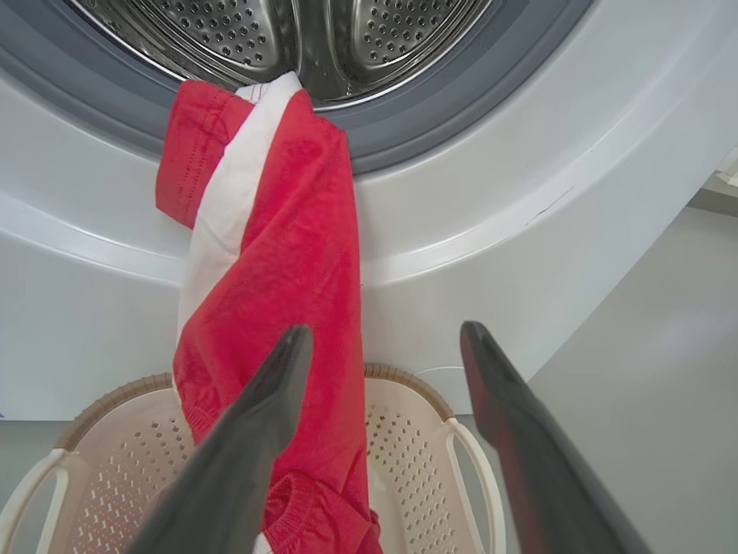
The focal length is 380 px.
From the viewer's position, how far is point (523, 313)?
32.1cm

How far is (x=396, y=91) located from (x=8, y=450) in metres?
0.483

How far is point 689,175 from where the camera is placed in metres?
0.235

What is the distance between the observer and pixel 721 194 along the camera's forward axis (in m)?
1.201

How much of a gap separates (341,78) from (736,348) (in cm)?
96.8

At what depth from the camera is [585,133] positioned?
218 mm

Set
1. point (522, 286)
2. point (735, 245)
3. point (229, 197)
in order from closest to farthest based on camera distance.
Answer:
point (229, 197)
point (522, 286)
point (735, 245)

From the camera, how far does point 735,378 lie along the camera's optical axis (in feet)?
2.107

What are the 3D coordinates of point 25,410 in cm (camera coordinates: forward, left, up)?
(36.1, 32.5, -12.6)

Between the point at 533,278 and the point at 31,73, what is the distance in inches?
13.19

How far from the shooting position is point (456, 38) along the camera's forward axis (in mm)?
195

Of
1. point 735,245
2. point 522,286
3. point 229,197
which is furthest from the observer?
point 735,245

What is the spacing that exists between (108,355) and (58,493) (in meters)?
0.101

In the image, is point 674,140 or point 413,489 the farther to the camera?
point 413,489

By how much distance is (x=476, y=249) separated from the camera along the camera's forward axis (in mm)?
265

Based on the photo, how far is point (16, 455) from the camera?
365 millimetres

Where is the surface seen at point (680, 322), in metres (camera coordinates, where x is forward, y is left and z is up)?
(0.737, -0.668, -0.097)

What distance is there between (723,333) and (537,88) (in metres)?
0.895

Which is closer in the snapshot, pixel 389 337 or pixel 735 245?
pixel 389 337

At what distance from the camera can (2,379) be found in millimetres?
323

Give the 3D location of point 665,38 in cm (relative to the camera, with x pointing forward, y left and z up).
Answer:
(18.3, -15.4, 12.5)

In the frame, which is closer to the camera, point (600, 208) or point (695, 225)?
point (600, 208)

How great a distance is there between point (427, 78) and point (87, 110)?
18.7 centimetres
